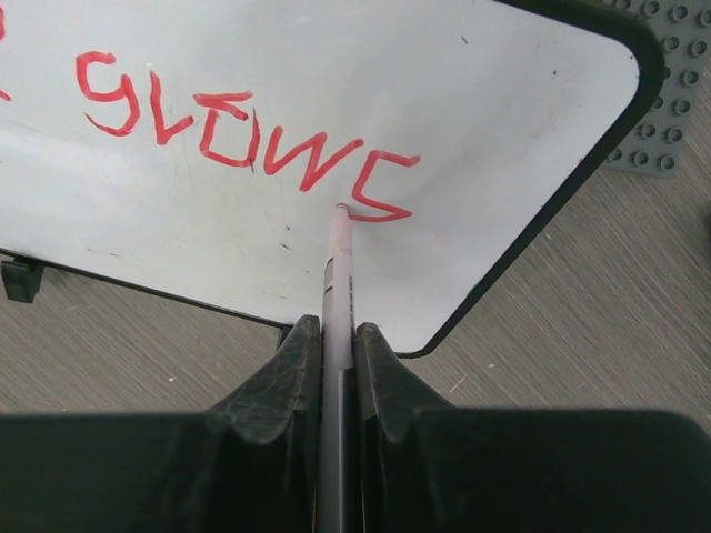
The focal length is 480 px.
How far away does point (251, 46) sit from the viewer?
0.134 metres

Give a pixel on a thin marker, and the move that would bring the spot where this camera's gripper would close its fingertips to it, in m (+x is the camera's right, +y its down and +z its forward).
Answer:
(337, 278), offset (-0.001, -0.016, 0.004)

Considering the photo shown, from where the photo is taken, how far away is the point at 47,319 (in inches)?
12.04

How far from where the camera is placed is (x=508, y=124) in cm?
13.9

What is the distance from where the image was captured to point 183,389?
0.317 m

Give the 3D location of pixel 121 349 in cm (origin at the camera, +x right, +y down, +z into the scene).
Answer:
(-15.3, 5.4, 31.1)

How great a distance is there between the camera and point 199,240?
0.220 meters

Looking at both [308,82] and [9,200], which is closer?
[308,82]

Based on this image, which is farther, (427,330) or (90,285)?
(90,285)

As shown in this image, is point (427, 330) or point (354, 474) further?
point (427, 330)

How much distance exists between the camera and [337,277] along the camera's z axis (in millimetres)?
153

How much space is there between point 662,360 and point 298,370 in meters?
0.312

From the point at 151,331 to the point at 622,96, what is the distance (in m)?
0.286

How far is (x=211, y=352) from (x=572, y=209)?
0.247m

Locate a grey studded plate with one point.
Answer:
(653,111)

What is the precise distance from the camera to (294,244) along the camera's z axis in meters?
0.208

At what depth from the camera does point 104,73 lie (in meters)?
0.151

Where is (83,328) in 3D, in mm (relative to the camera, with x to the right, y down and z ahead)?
(-177, 40, 308)

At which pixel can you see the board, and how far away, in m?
[507, 100], 0.133 m

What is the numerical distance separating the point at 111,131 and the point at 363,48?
0.100 m
